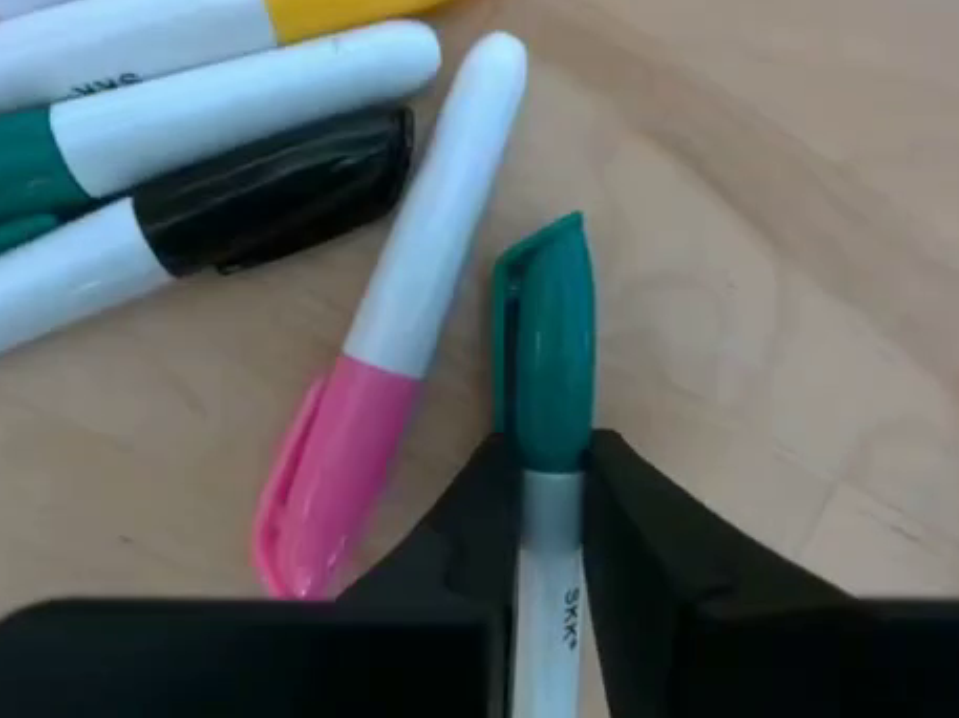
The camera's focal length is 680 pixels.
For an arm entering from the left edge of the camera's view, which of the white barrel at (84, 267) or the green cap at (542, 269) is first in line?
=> the white barrel
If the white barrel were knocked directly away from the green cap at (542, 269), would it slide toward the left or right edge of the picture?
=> left
